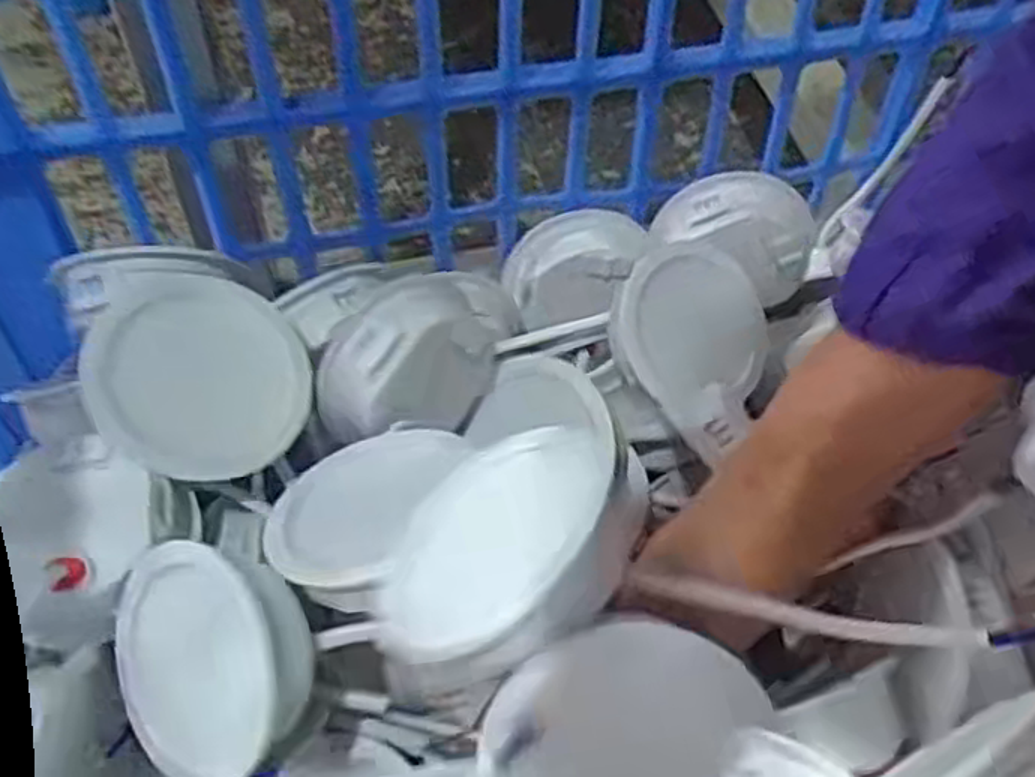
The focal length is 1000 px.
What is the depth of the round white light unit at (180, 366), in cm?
34.0
